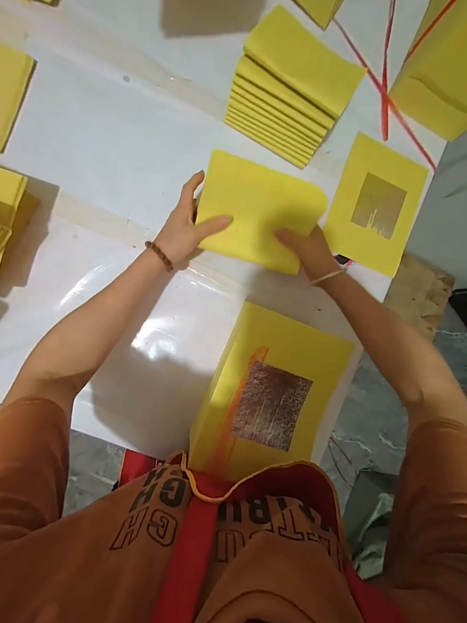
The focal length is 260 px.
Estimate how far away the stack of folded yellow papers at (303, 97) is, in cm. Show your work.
Edge pixels: (317, 38), (250, 138)
True size: about 18.7 cm
Size in pixels = sqrt((317 - 250)^2 + (138 - 38)^2) = 120 px
Distance from the camera = focal length * true size / size in pixels = 260 * 18.7 / 120 = 40.5 cm
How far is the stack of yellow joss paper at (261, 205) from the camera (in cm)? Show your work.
Edge pixels: (202, 188), (317, 223)
True size: about 16.7 cm
Size in pixels = sqrt((317 - 202)^2 + (223 - 188)^2) = 120 px
Distance from the camera = focal length * true size / size in pixels = 260 * 16.7 / 120 = 36.2 cm
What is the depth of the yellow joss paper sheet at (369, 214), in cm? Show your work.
Edge pixels: (394, 150), (355, 262)
True size: about 21.8 cm
Size in pixels = sqrt((394 - 355)^2 + (262 - 150)^2) = 119 px
Distance from the camera = focal length * true size / size in pixels = 260 * 21.8 / 119 = 47.6 cm
